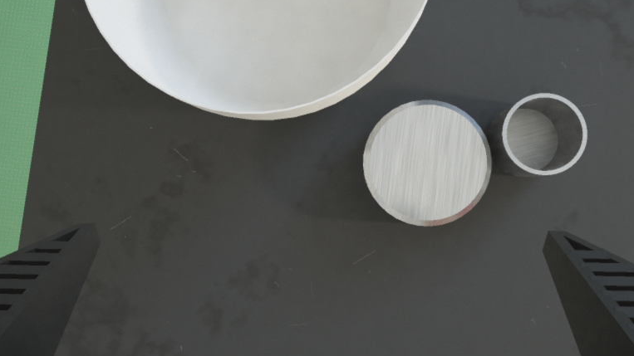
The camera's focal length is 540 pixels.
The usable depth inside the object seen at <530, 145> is 4 cm.
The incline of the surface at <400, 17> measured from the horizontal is 68 deg.
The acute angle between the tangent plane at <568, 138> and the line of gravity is 1 deg.
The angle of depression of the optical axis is 86 deg.
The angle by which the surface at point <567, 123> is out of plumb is 1 deg.
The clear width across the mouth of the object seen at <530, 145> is 5 cm.
